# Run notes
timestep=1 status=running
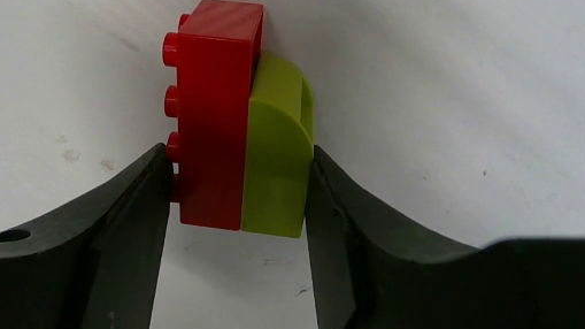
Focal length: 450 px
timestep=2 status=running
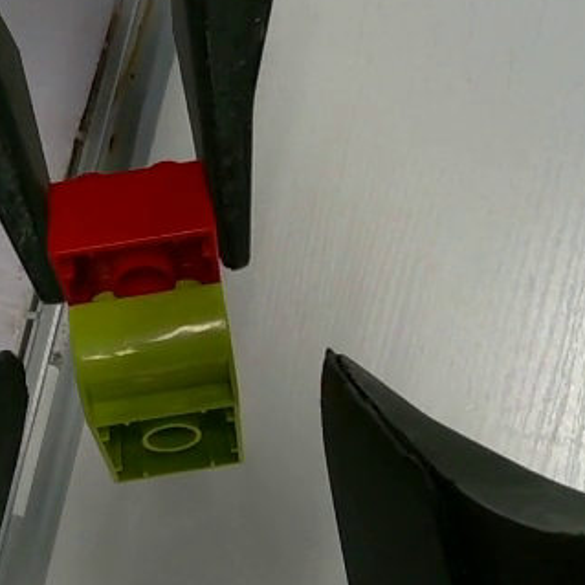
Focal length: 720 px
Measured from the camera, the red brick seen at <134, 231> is 0.136m away.
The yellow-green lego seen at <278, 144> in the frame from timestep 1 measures 0.018m across.
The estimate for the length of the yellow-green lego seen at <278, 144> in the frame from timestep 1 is 0.055m.
